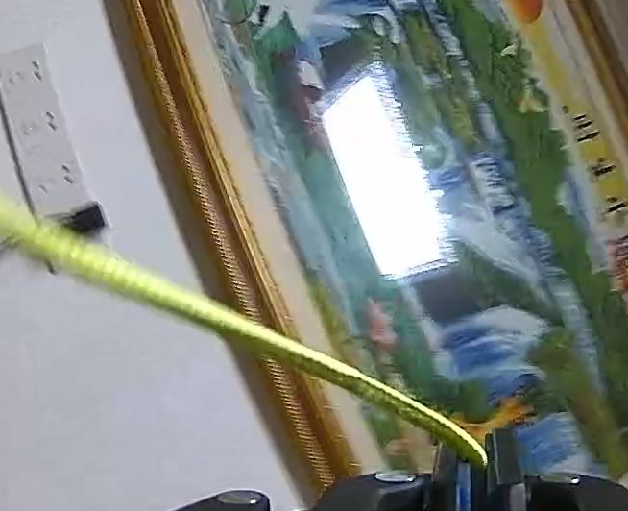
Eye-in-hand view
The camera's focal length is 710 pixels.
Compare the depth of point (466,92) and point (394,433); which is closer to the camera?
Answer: point (394,433)
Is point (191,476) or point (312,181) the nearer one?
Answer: point (191,476)
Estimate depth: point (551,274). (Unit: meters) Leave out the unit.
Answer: 1.31
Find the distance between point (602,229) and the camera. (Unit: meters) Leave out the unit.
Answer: 1.38
